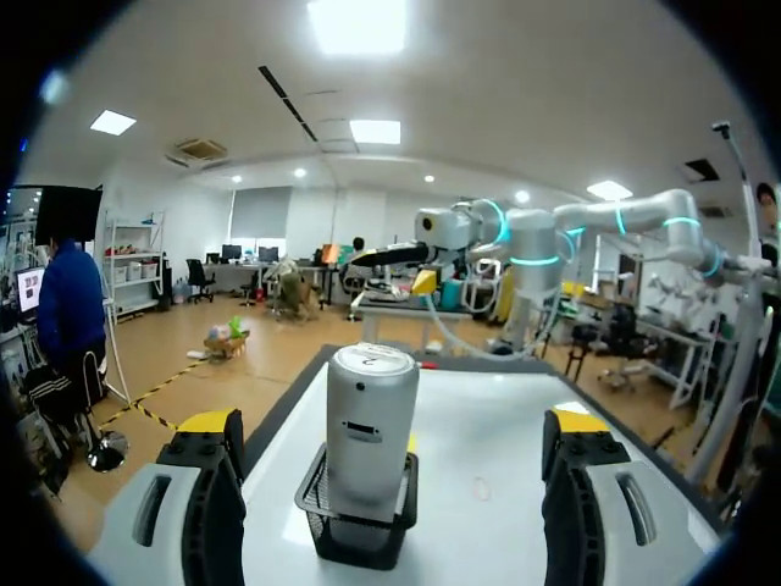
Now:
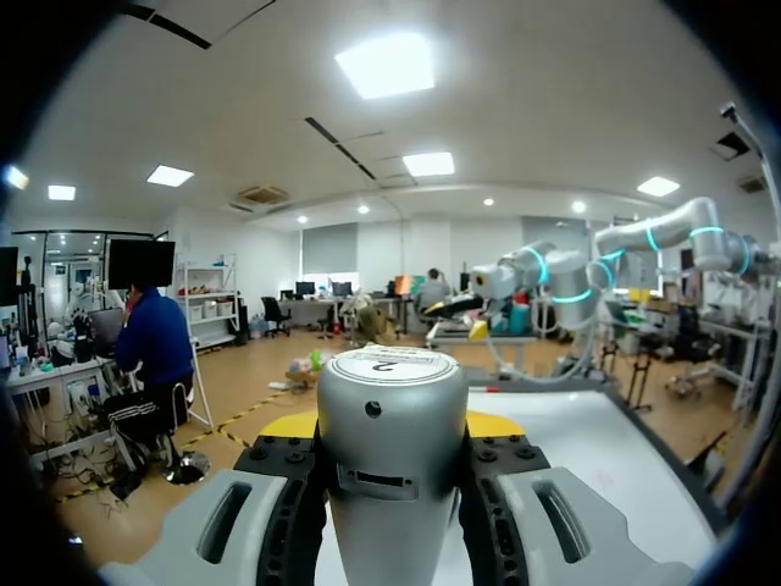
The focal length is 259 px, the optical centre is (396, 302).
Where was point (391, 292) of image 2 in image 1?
[317, 260]
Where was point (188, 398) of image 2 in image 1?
[100, 369]
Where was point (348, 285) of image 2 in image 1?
[275, 250]
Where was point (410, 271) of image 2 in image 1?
[339, 240]
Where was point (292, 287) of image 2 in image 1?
[218, 250]
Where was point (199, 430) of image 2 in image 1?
[118, 406]
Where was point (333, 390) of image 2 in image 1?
moved
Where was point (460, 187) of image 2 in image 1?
[403, 159]
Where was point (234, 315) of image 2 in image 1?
[158, 278]
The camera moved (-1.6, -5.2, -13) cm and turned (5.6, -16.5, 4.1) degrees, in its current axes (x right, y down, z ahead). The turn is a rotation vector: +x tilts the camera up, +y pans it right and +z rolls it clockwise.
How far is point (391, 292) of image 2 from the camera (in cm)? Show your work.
Match in image 1: (317, 260)
Lens distortion: small
With the camera's turn undone = (317, 260) rotated by (-5.6, 16.5, -4.1) degrees = (393, 290)
Disparity in x = 393 - 391 = 2 px, too small to triangulate
Depth by eye ~ 528.9 cm
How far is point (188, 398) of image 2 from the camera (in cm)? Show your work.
Match in image 1: (100, 369)
Lens distortion: too large to triangulate
Depth by eye ~ 101.4 cm
